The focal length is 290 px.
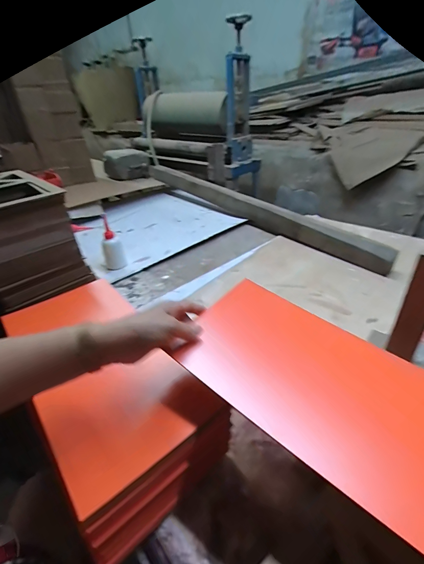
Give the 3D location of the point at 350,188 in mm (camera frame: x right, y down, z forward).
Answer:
(782, -529, 1639)

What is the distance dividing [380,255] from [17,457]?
54.50 inches

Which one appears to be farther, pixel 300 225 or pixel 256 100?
pixel 256 100

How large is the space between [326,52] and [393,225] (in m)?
1.567

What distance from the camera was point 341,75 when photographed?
2.208 m

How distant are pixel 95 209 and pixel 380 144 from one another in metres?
1.466

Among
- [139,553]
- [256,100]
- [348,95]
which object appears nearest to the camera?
[139,553]

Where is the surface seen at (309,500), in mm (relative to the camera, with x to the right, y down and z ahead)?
(118, 264, 351)

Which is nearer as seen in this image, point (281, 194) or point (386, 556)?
point (386, 556)

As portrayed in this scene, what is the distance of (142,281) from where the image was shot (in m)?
0.854

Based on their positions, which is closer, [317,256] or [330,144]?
[317,256]

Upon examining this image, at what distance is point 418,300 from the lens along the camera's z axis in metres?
0.397

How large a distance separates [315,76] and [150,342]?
108.47 inches

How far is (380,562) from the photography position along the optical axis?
11.36 inches

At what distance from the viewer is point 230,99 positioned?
143.0 centimetres

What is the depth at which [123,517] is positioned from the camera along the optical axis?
0.309 metres

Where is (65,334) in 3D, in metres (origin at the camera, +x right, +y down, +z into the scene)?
(-0.154, 0.055, 0.305)

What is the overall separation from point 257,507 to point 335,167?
5.482 feet

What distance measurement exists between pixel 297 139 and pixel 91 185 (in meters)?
1.467

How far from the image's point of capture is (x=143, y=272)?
894mm

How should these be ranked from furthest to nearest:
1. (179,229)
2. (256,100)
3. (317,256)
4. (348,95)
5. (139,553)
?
(348,95), (256,100), (179,229), (317,256), (139,553)

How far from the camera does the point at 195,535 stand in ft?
1.184

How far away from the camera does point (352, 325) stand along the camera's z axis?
2.206 feet
